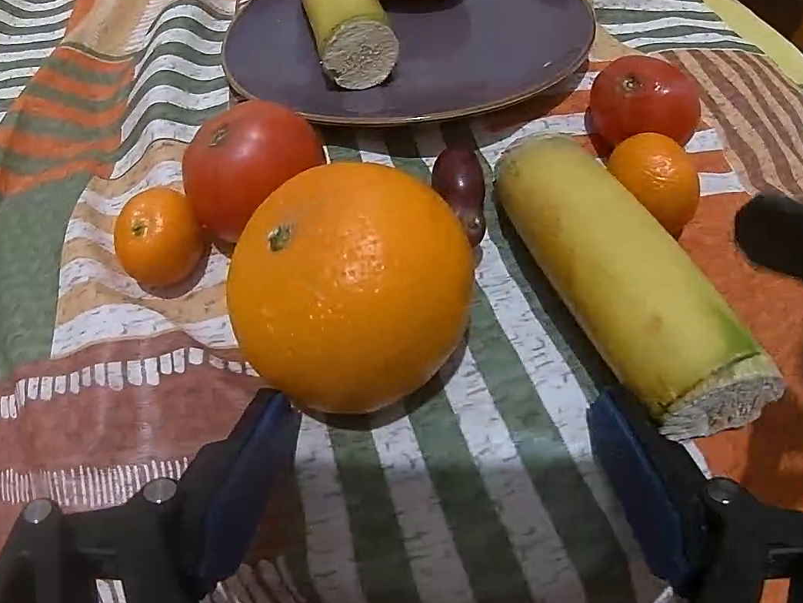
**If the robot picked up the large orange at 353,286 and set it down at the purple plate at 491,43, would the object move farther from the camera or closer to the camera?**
Farther

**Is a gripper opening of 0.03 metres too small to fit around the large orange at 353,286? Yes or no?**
Yes

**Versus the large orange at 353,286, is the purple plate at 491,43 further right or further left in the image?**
Right

